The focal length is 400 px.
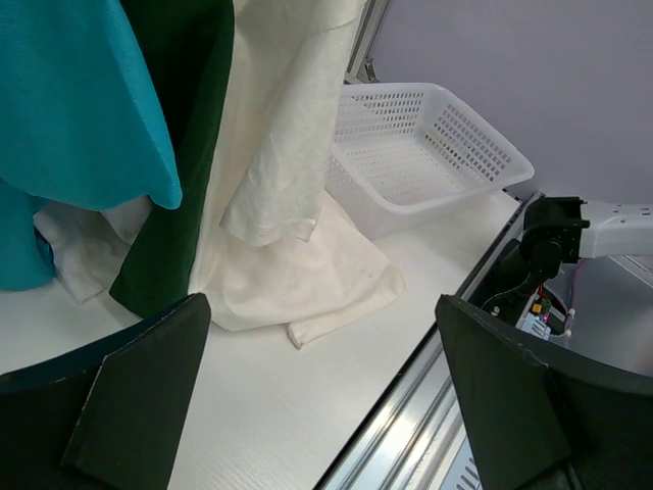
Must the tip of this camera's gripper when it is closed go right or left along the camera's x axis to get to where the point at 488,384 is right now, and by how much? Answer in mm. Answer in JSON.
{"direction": "right", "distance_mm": 43}

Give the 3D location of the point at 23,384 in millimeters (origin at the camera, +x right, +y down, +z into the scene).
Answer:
(-49, 22, 63)

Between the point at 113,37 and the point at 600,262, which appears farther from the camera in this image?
the point at 600,262

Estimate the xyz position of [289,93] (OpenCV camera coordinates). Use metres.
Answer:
(-0.027, -0.106, 0.271)

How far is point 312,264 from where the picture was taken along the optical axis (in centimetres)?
49.3

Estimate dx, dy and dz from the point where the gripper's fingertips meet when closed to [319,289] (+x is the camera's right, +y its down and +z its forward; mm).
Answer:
(-8, 29, 324)

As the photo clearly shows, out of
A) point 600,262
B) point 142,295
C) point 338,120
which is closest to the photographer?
point 142,295

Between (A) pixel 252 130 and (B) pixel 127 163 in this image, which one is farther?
(A) pixel 252 130

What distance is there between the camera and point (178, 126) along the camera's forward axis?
0.861 feet

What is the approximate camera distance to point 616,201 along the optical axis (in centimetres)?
74.0

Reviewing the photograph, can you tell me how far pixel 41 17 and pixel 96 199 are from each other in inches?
4.55

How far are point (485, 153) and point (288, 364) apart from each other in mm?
525

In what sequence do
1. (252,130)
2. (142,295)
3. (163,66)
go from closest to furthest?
(163,66) < (252,130) < (142,295)

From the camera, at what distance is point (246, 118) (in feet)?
1.062

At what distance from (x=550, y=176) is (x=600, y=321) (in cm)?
30.7

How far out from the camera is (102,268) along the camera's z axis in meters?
0.423

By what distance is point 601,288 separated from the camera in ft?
2.216

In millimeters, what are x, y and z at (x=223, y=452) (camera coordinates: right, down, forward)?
(-93, 182, 351)

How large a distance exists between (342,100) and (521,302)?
1.360ft

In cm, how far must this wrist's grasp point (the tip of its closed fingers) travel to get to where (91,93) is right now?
16.4

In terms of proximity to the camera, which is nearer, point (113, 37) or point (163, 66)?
point (113, 37)

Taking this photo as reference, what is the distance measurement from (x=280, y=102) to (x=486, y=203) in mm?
558

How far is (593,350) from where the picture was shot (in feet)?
1.877

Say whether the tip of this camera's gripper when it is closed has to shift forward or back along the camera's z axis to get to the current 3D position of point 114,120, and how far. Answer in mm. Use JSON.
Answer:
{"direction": "forward", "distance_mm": 62}

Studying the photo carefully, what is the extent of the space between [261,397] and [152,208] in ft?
0.684

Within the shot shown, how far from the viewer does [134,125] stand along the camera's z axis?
20.7 cm

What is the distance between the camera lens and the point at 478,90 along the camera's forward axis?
2.546 feet
